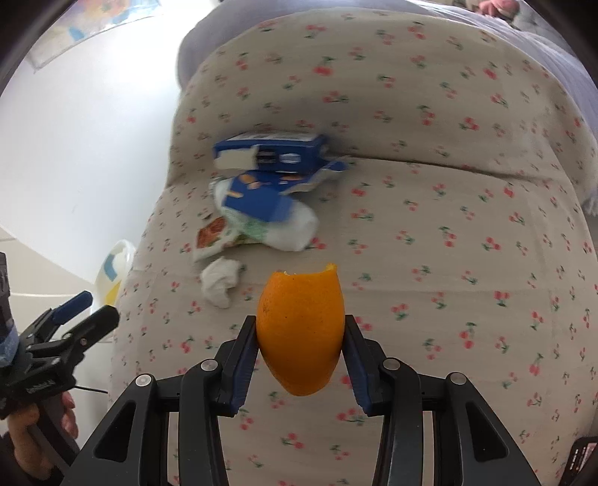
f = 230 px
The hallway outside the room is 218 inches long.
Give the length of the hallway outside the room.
The hallway outside the room is 218 inches long.

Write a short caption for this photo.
Gripper holding an orange object

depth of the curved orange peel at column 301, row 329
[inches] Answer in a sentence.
The depth is 3.5 in.

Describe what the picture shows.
A black two-fingered gripper holds a curved orange object above a pale cloth with a red cherry print, where blue and white packaging and a crumpled white scrap lie, while a hand holds another black device at the left.

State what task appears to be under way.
A gripper seems to be picking up or moving an orange object, with bits of litter lying on the cloth nearby.

